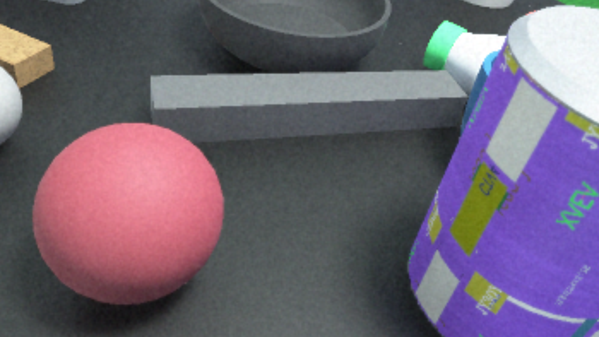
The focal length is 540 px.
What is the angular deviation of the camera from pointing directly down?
48 deg.

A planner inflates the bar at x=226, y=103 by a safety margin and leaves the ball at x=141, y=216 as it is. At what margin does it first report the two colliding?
39 millimeters.

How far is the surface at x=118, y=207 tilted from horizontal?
39 deg.

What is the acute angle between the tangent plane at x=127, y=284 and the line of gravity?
0 deg.

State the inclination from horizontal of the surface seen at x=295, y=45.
87 deg.

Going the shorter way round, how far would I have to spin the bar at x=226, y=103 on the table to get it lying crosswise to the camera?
16 deg.

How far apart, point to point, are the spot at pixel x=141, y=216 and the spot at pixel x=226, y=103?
103 millimeters.

